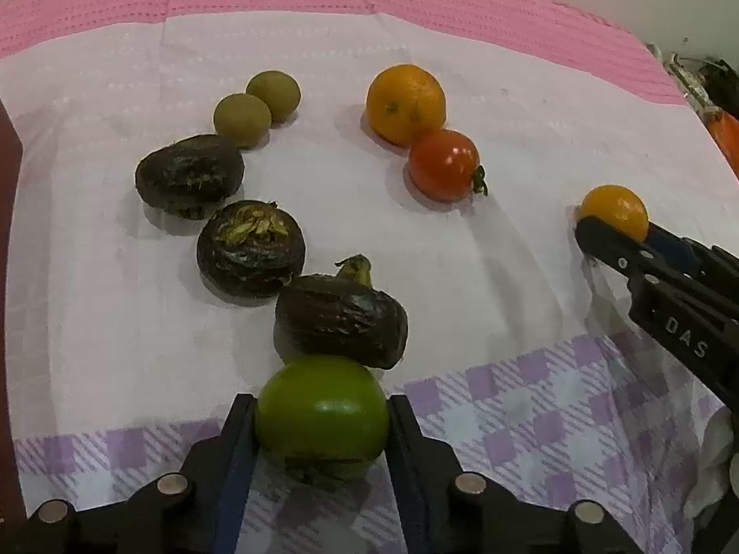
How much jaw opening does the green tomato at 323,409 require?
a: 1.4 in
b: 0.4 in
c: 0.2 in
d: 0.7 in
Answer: a: 1.4 in
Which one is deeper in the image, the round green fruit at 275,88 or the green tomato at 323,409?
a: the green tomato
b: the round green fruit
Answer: b: the round green fruit
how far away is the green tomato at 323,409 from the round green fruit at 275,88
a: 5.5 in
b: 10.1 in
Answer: a: 5.5 in
